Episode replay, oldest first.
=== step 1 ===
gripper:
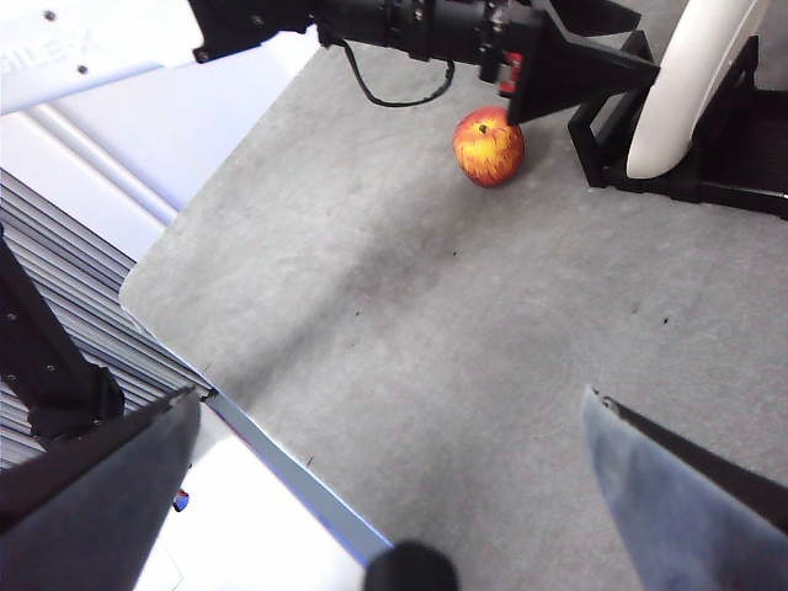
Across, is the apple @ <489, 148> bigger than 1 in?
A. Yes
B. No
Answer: A. Yes
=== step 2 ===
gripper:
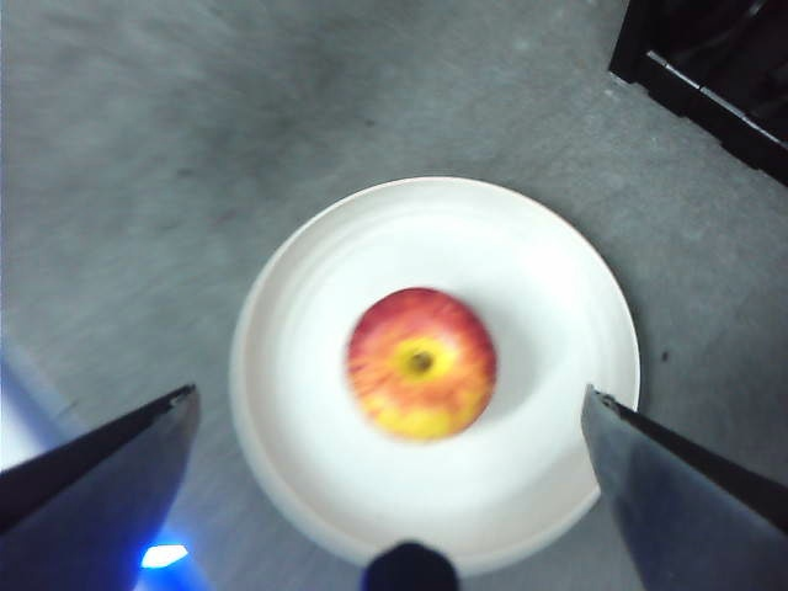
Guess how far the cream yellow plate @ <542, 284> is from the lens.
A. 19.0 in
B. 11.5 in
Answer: B. 11.5 in
